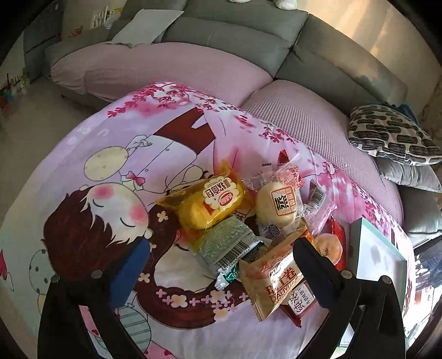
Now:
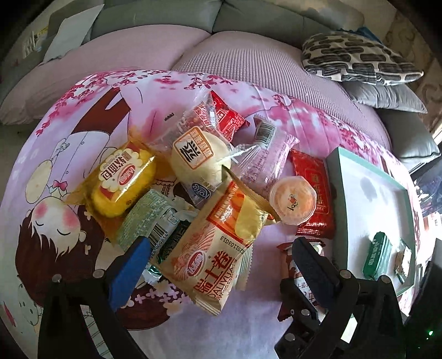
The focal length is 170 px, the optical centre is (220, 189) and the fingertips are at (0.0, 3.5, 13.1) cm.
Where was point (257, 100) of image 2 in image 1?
[311, 164]
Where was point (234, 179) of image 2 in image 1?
[308, 229]
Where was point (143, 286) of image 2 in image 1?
[203, 291]
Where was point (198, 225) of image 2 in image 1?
[284, 246]
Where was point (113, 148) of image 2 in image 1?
[198, 168]
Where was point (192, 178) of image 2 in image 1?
[273, 220]
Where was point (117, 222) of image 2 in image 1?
[200, 233]
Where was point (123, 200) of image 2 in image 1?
[217, 217]
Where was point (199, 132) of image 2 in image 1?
[291, 191]
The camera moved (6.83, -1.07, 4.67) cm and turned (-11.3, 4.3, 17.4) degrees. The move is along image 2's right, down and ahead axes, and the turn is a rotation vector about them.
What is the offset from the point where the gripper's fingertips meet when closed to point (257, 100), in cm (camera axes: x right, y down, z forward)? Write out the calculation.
In image 1: (311, 164)
Lens distortion: too large to triangulate
Depth by eye ≈ 25.3 cm
Right of the camera ≈ 6.3 cm
Down from the camera ≈ -15.1 cm
From the fingertips = (right, down, depth) − fingertips = (6.3, -15.1, 25.3) − (0.0, 3.5, 13.1) = (6.3, -18.6, 12.2) cm
Between the fingers? no
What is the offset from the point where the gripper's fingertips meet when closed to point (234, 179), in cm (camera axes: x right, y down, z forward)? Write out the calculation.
In image 1: (308, 229)
Lens distortion: too large to triangulate
Depth by eye ≈ 12.2 cm
Right of the camera = (x − centre x) × depth / focal length = (234 − 220) × 12.2 / 170 = 1.0 cm
Down from the camera = (y − centre y) × depth / focal length = (179 − 189) × 12.2 / 170 = -0.7 cm
From the fingertips = (right, down, depth) − fingertips = (1.0, -0.7, 12.2) − (0.0, 3.5, 13.1) = (1.0, -4.2, -0.9) cm
Between the fingers? no
